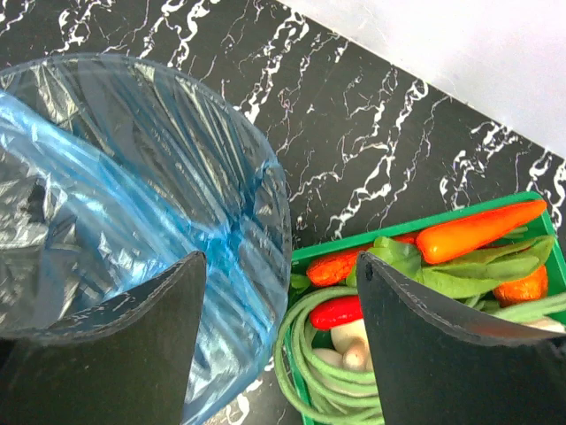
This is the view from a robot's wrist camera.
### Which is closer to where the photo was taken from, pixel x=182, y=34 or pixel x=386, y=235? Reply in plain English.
It looks like pixel x=386, y=235 is nearer.

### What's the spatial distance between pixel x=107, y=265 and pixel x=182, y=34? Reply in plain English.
Around 0.439 metres, point to point.

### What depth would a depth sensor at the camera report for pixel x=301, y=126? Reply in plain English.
Roughly 0.504 metres.

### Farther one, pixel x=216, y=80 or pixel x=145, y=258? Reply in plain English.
My answer is pixel x=216, y=80.

